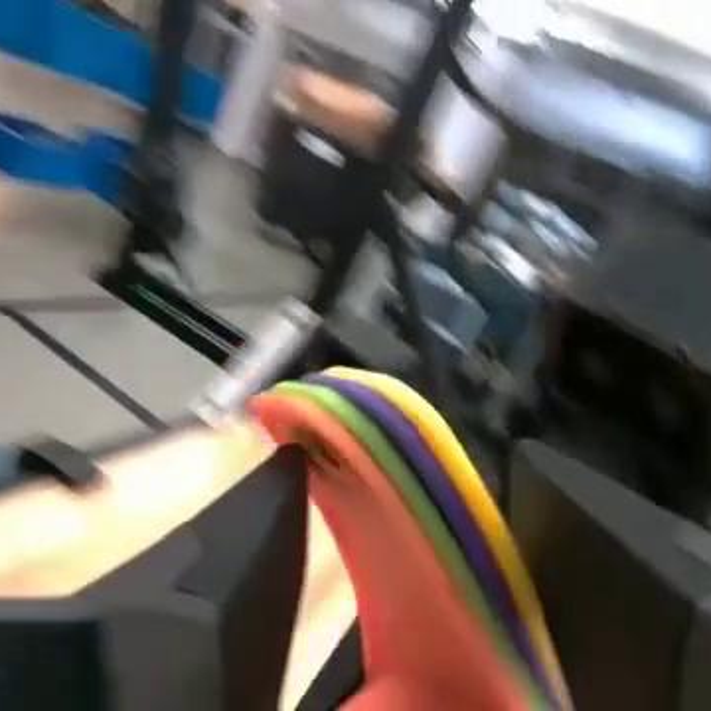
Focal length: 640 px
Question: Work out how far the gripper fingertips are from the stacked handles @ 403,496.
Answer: 1.5 centimetres

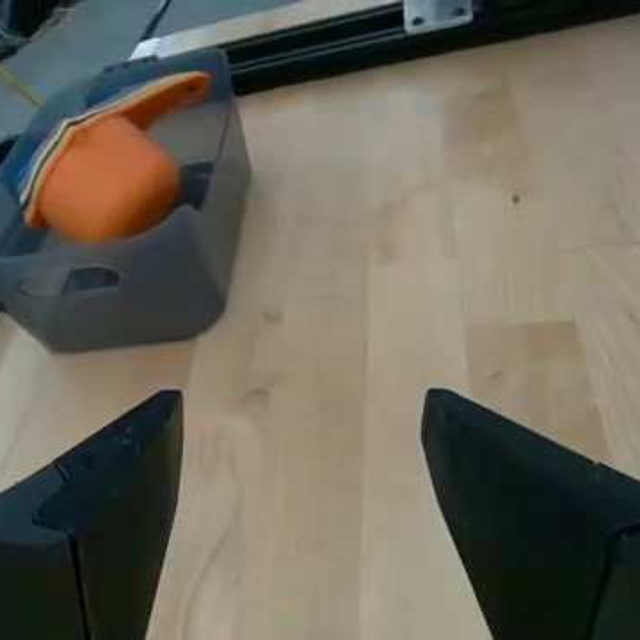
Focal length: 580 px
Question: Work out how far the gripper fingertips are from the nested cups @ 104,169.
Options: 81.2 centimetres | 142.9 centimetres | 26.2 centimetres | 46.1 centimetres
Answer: 26.2 centimetres

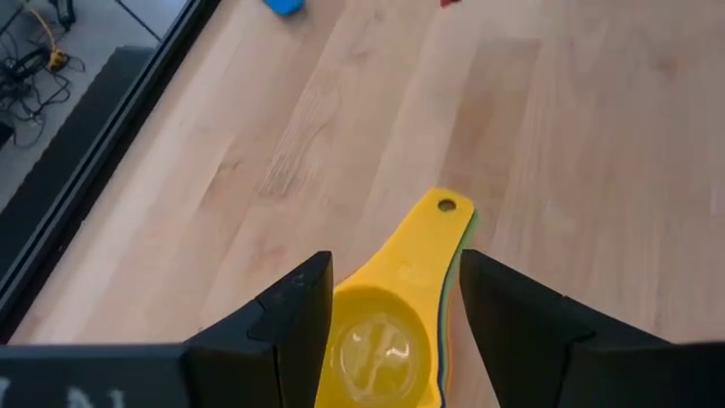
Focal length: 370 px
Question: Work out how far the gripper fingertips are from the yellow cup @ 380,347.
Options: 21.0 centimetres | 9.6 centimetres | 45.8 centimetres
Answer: 9.6 centimetres

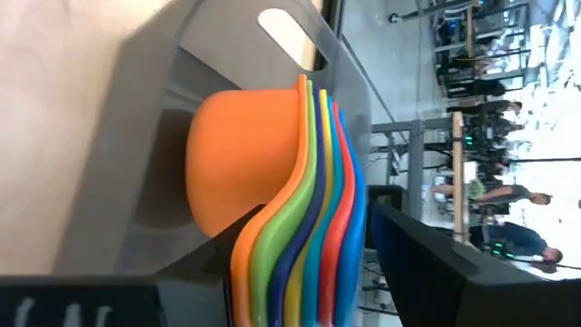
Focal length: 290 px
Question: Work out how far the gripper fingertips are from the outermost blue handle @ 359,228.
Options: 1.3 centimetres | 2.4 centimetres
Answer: 2.4 centimetres

